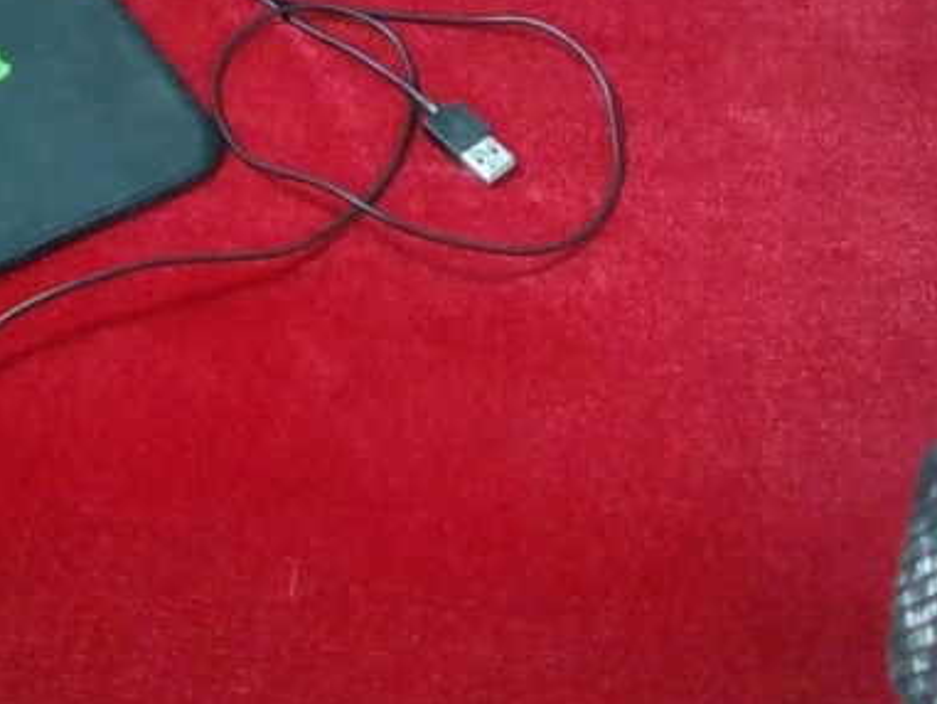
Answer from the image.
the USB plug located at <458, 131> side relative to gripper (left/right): Right
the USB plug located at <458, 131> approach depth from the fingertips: 33.6 centimetres
